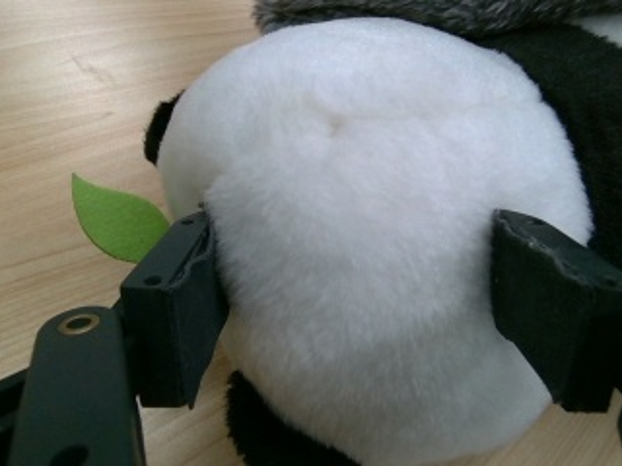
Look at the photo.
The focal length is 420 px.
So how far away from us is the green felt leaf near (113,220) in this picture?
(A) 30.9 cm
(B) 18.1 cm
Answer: B
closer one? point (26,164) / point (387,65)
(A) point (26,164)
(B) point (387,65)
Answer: B
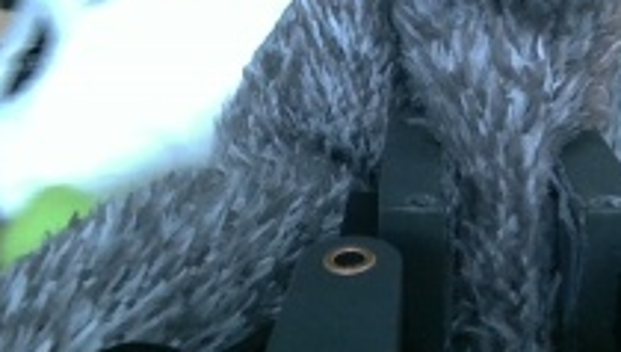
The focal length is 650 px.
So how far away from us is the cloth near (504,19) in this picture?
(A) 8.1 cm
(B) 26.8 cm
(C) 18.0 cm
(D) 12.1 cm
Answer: A
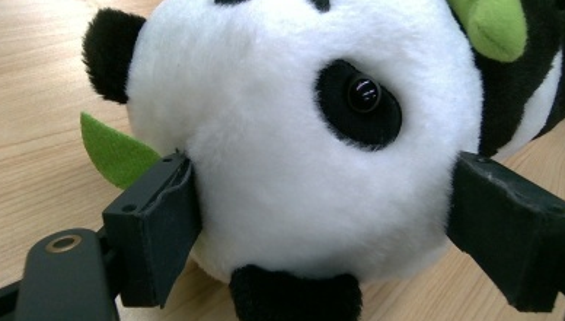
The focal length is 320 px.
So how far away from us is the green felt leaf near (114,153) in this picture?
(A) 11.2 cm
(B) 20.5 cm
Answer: A
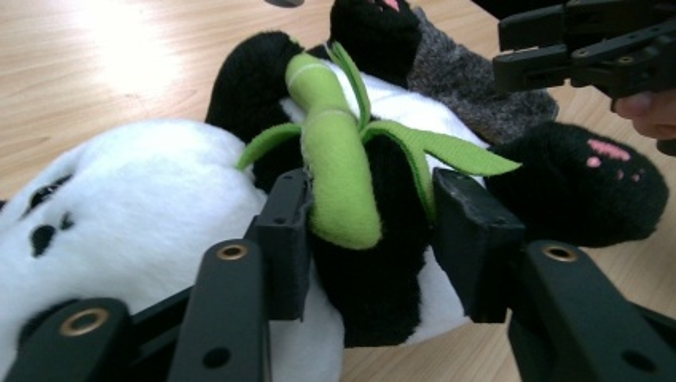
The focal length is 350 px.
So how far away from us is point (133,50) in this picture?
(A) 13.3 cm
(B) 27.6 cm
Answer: B
